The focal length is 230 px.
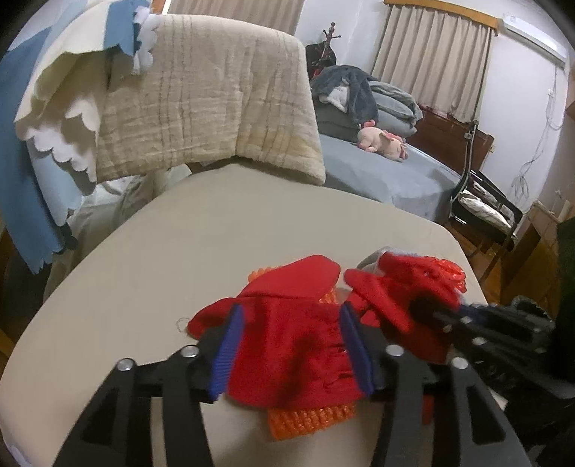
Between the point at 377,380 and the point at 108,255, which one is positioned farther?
the point at 108,255

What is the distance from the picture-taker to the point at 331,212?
0.369 m

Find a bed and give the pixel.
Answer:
(385,172)

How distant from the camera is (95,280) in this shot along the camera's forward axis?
0.171m

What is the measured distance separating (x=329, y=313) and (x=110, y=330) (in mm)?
183

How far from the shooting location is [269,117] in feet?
1.268

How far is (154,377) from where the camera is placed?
2.35 inches

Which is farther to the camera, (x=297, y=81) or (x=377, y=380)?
(x=297, y=81)

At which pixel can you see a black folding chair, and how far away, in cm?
(487, 213), 90.0 cm

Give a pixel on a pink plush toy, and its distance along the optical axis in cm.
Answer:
(382,140), 114.2 cm

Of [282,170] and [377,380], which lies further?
[282,170]

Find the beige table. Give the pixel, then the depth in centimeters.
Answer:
(141, 284), 18.7 centimeters

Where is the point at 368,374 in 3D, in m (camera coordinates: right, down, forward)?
(0.028, 0.047, 0.064)

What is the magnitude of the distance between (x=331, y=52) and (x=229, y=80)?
281.8cm

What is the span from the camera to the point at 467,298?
0.882 ft

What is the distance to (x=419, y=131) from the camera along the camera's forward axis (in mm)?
2099

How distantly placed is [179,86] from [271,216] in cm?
25.0

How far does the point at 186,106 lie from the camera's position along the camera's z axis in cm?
29.3

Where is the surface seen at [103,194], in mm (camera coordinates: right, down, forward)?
(-1179, -274, 1107)

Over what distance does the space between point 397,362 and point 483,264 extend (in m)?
2.140

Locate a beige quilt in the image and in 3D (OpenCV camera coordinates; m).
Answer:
(201, 101), at (-0.136, -0.213, 0.304)

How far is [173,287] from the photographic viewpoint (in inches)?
7.69

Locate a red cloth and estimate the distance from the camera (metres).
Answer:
(292,341), 0.130 metres
